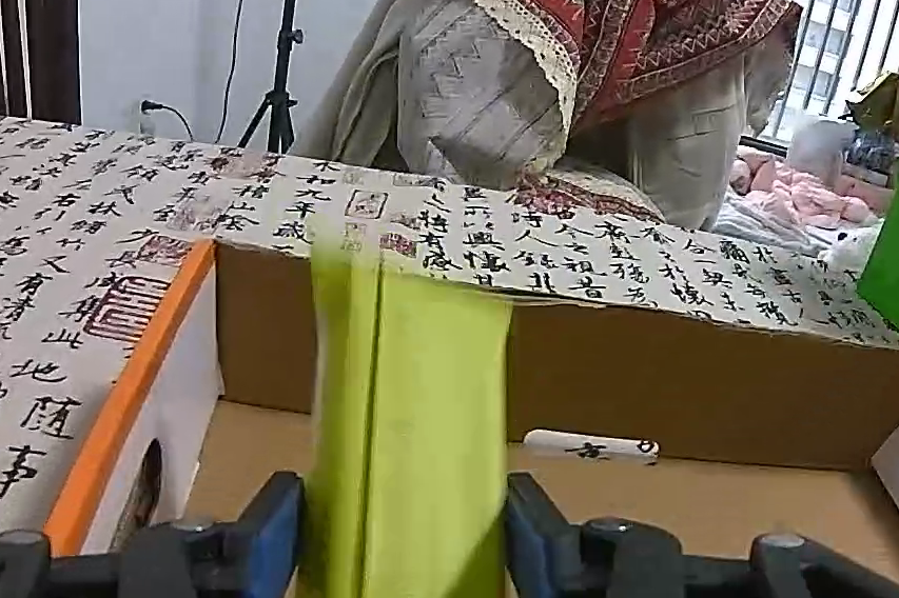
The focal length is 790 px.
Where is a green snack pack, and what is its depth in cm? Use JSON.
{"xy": [413, 470], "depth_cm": 13.3}
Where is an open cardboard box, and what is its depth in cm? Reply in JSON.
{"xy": [719, 380], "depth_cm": 30.4}
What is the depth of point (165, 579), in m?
0.086
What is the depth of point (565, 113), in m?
0.924
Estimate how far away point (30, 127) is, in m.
0.530
